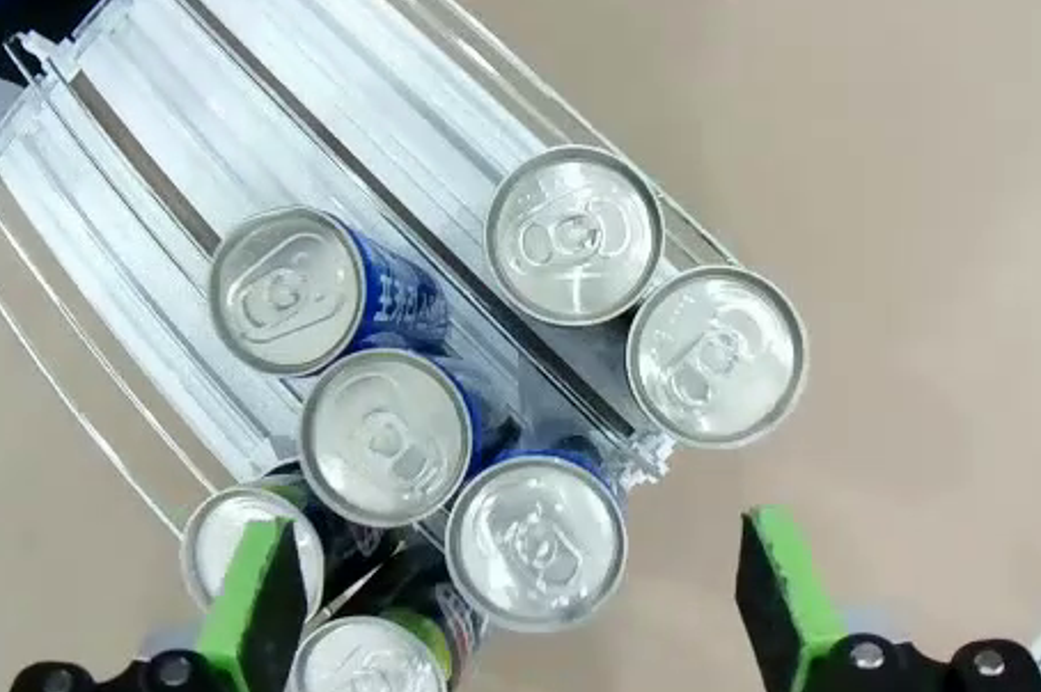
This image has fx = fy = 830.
the can tops width across	2.0 in.
larger camera distance the can tops or the dispenser	The dispenser.
